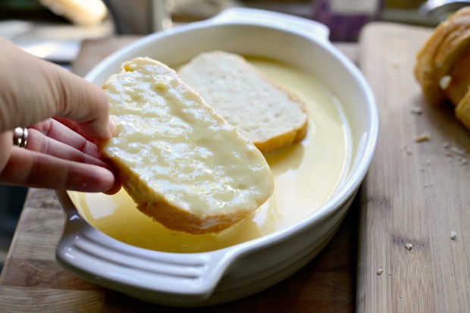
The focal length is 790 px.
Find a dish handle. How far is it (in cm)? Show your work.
Position in the image: (138, 264)
Opposite edges: (59, 242), (215, 285)
Apparent span = √((215 - 59)² + (285 - 242)²) = 162 px
Real span ≈ 10.2 cm
Distance from the camera = focal length · real span / apparent span = 790 · 10.2 / 162 = 49.7 cm
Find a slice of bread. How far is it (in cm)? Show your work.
Position in the image: (181, 151)
Opposite edges: (111, 76), (240, 218)
Apparent span = √((240 - 111)² + (218 - 76)²) = 192 px
Real span ≈ 13.2 cm
Distance from the camera = focal length · real span / apparent span = 790 · 13.2 / 192 = 54.3 cm
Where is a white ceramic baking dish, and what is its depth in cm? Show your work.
Position in the image: (249, 254)
Opposite edges: (147, 299), (324, 26)
Apparent span = √((324 - 147)² + (299 - 26)²) = 325 px
Real span ≈ 22.5 cm
Distance from the camera = focal length · real span / apparent span = 790 · 22.5 / 325 = 54.7 cm
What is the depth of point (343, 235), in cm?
61.0
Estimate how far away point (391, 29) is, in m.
0.808
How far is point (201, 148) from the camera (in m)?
0.551
